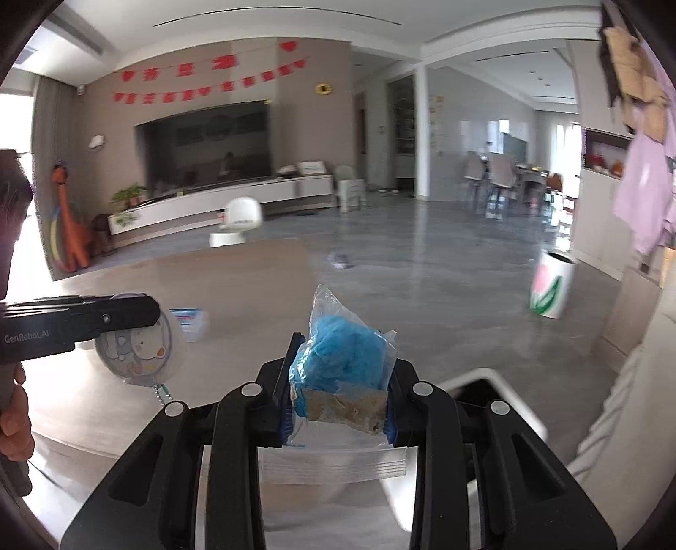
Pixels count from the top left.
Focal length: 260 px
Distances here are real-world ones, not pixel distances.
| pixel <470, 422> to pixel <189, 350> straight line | 36 cm |
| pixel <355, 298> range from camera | 125 cm |
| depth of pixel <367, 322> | 108 cm |
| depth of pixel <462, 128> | 331 cm |
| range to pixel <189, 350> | 32 cm |
